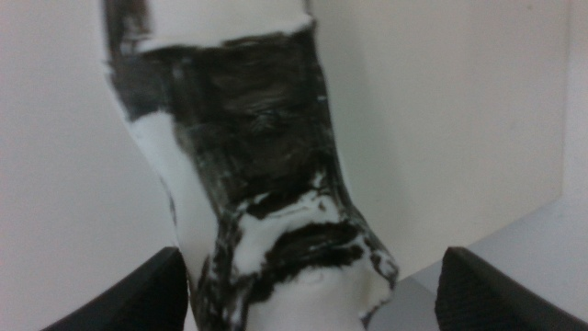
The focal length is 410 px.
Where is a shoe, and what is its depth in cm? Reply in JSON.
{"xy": [257, 165], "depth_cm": 8.9}
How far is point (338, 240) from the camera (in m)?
0.093
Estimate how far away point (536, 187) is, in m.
0.218
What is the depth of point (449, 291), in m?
0.113
